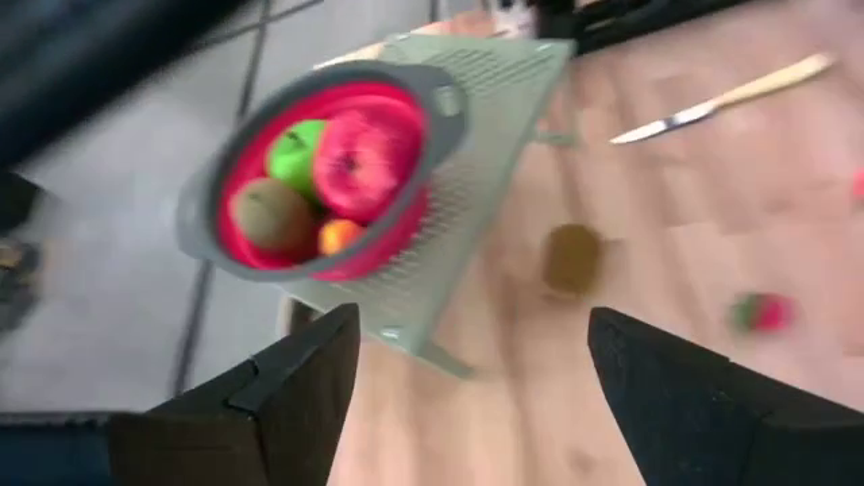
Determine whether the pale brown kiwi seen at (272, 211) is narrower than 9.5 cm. Yep.
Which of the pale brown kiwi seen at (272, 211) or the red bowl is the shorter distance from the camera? The pale brown kiwi.
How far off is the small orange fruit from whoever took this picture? 29.5 cm.
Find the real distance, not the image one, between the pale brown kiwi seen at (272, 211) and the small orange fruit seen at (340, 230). 5.3 cm.
